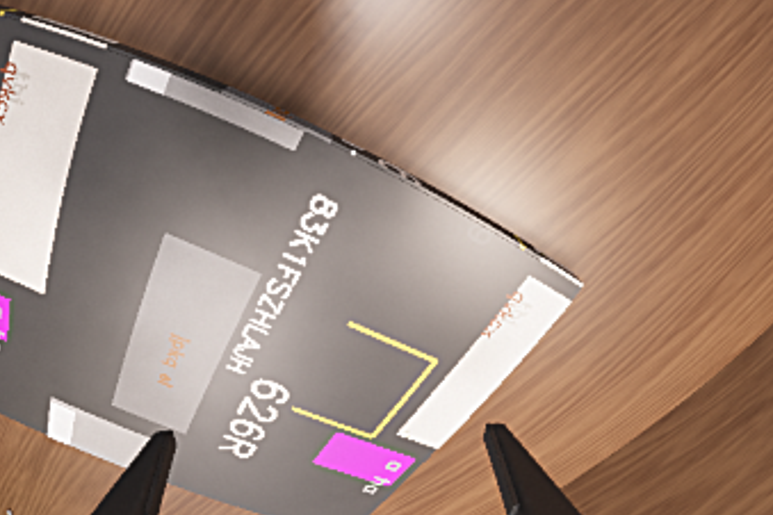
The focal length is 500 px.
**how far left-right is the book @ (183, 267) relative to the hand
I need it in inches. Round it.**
It comes to 2 inches to the left.

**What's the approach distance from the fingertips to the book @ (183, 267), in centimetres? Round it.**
It's 6 centimetres.

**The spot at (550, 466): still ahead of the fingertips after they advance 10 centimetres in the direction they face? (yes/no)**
No.

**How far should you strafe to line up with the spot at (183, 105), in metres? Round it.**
Estimate: 0.04 metres to the left.

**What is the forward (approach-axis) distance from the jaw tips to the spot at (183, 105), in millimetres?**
I'd say 60 millimetres.

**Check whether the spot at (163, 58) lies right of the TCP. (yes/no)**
No.

